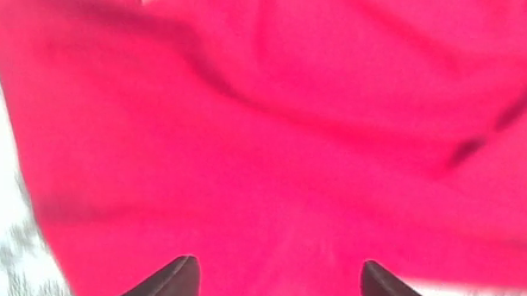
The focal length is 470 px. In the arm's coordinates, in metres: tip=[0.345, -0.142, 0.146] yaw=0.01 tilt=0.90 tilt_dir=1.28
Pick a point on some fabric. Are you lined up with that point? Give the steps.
Fabric: pixel (334, 96)
Spot straight below the gripper: (198, 236)
Gap right in the image ≈ 0.081 m
Gap up in the image ≈ 0.085 m
Image right, in the arm's axes = (cos(yaw), sin(yaw)) = (cos(0.01), sin(0.01)) = (1.000, 0.010)
Image up, in the arm's axes = (-sin(yaw), cos(yaw)) = (-0.010, 1.000)
Move = gap right · image right + gap up · image up = 0.081 · (1.000, 0.010) + 0.085 · (-0.010, 1.000) = (0.080, 0.086) m
Target = tip + move = (0.345, -0.142) + (0.080, 0.086) = (0.425, -0.056) m
Length of the move = √(0.080² + 0.086²) = 0.117 m
Lined up (within 0.02 m)? 0.117 ≥ 0.02, so no
